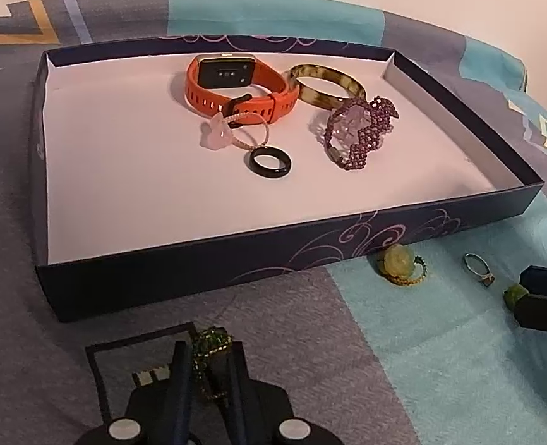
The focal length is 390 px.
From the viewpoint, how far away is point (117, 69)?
23.4cm

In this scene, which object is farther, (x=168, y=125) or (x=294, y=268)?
(x=168, y=125)

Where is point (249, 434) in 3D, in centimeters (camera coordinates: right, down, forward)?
(-0.4, 4.6, 7.6)

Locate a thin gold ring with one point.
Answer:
(212, 356)

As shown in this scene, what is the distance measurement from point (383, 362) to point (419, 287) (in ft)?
0.15

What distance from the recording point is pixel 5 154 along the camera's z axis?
0.17 m

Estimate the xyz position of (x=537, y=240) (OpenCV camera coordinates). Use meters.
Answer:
(0.189, 0.007, 0.229)

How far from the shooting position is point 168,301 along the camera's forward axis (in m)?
0.14

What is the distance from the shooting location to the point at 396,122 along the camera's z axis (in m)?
0.28

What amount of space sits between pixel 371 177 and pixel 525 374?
13.7cm

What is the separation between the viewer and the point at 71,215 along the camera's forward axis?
151 millimetres

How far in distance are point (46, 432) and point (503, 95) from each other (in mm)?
584

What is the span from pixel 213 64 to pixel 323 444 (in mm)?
229

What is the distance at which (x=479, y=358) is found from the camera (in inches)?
5.97

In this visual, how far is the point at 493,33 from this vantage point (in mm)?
508

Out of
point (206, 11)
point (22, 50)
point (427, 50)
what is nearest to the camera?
point (22, 50)

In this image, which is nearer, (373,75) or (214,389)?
(214,389)

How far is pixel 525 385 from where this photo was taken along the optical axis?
0.15 metres
